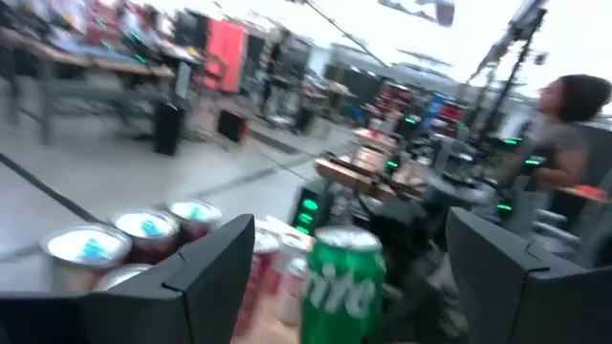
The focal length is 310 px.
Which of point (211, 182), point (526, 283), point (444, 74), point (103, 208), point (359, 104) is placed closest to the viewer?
point (526, 283)

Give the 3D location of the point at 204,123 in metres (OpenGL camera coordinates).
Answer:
(-1.611, 0.790, -4.806)

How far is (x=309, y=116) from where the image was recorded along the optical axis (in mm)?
5685

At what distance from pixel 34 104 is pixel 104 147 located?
775 mm

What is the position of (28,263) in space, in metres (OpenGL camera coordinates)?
(-1.433, -0.455, -1.572)

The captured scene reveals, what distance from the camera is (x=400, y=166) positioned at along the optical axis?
186.5 cm

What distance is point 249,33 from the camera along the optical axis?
17.840 feet

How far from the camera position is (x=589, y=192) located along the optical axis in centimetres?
340.1

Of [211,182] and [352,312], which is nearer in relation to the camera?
[352,312]

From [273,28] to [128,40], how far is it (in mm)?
2606

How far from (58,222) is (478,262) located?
96.59 inches

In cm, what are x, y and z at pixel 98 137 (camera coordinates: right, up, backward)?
(-226.0, 40.5, -332.2)

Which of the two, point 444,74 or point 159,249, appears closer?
point 159,249

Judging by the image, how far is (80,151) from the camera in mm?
2883

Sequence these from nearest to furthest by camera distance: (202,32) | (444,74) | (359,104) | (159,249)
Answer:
(159,249), (202,32), (444,74), (359,104)

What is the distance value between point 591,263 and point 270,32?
5.225 metres

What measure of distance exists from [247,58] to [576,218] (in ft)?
17.319

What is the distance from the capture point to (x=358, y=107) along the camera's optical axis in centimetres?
538.8

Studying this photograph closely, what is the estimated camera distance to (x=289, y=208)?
310.4cm

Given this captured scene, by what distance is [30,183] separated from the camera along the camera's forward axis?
2.190 m

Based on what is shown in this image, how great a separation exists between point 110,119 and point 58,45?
1.096 metres

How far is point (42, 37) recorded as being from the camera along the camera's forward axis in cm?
278.2

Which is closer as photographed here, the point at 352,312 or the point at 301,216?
the point at 352,312
